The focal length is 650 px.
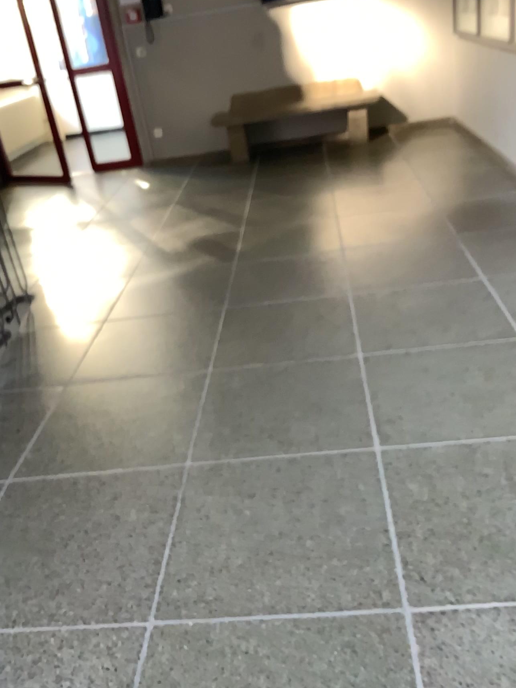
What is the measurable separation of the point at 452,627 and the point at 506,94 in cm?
418

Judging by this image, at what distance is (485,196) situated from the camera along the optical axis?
4487mm

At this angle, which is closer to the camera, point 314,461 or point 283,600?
point 283,600

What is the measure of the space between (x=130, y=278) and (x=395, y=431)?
7.77 feet

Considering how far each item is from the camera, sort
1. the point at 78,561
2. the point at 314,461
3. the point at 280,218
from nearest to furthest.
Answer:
1. the point at 78,561
2. the point at 314,461
3. the point at 280,218

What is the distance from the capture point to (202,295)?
148 inches

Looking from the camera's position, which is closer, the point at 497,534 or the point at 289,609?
the point at 289,609

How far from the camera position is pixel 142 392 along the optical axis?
2888mm

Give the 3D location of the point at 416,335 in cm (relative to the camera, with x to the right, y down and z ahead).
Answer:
(72, -4, 297)

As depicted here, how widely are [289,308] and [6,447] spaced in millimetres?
1551

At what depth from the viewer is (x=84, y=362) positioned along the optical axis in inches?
127

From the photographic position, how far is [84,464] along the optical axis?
2475 millimetres

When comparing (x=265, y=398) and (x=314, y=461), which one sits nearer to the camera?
(x=314, y=461)

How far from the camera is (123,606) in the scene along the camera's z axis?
1846mm

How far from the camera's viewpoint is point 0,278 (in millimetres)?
3536

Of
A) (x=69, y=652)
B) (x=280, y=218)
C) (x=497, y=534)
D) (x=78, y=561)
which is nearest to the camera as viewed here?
(x=69, y=652)

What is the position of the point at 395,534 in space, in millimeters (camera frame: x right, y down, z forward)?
(405, 561, 1933)

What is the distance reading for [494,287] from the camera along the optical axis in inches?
129

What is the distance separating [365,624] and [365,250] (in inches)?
105

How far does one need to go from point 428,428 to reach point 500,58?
3607 mm

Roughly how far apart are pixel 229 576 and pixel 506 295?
6.71ft

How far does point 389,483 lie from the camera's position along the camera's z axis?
2133 millimetres

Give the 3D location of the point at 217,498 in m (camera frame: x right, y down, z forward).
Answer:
(-0.14, 0.52, 2.20)
